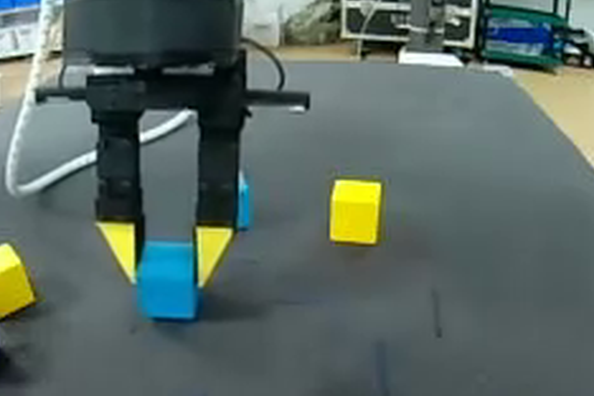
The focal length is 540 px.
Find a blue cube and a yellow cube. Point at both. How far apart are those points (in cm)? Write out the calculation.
Blue cube: pixel (168, 293), depth ≈ 27.4 cm
Yellow cube: pixel (1, 277), depth ≈ 27.7 cm
Gap in the image plane ≈ 10.4 cm
Depth gap = 27.7 − 27.4 = 0.3 cm
Distance = √(gap in the image plane² + depth gap²) = √(10.4² + 0.3²) = 10.4 cm
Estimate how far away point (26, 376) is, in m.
0.248
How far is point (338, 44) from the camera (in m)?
3.939
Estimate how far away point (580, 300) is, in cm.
29.2
